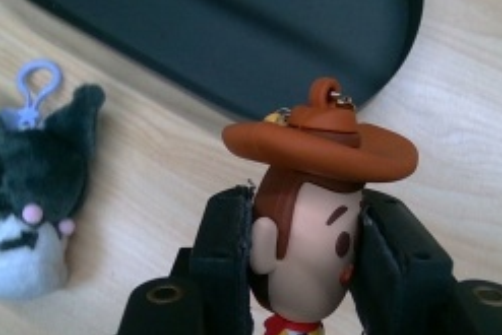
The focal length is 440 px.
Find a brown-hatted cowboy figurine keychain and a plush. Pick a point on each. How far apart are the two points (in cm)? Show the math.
Brown-hatted cowboy figurine keychain: at (328, 153), depth: about 8.2 cm
Plush: at (25, 153), depth: about 24.3 cm
Gap in the image plane: about 14.6 cm
Depth gap = 24.3 - 8.2 = 16.1 cm
Straight-line distance = sqrt(gap in the image plane^2 + depth gap^2) = sqrt(14.6^2 + 16.1^2) = 21.7 cm
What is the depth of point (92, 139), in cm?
26.3
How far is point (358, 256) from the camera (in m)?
0.097
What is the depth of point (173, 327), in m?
0.064
